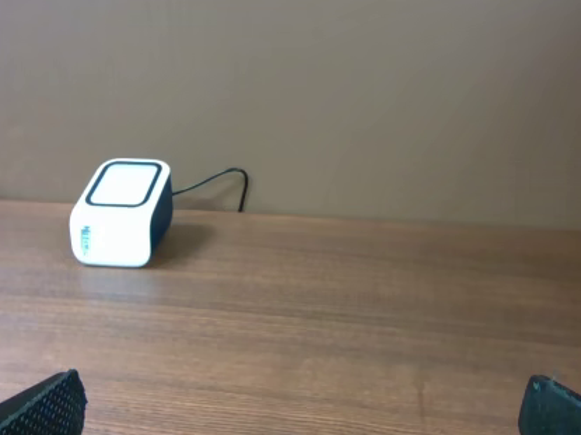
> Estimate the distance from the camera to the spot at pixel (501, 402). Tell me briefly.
The depth is 327 mm.
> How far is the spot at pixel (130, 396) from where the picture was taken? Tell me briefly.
Close to 333 mm.
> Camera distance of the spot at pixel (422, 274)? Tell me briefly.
Depth: 493 mm.
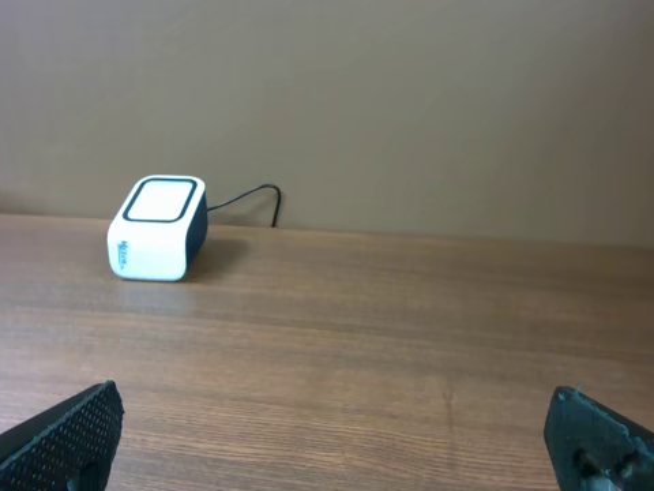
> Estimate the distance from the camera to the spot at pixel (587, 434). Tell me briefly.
The depth is 79 mm.
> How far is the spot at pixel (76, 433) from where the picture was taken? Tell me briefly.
Close to 80 mm.
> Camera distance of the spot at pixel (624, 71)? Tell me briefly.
Depth: 512 mm.
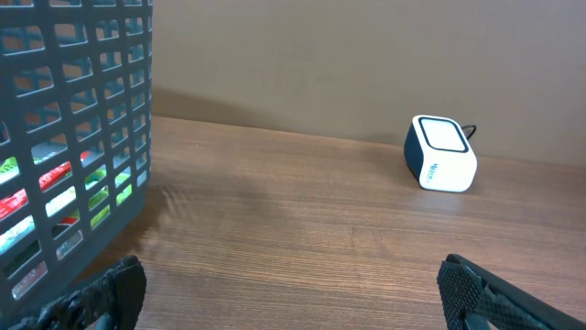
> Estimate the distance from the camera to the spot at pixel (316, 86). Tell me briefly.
The depth is 579 mm.
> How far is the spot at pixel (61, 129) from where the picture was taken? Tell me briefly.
Close to 203 mm.
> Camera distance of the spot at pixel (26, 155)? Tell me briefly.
Depth: 181 mm.
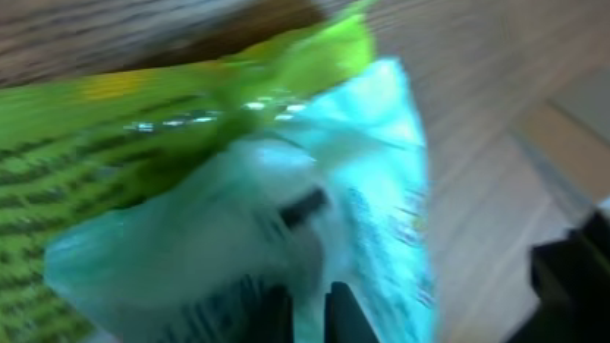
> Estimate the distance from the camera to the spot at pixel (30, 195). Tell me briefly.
The depth is 84 mm.
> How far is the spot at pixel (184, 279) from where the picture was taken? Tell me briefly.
Close to 86 mm.
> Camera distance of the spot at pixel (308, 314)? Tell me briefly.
Depth: 98 mm.
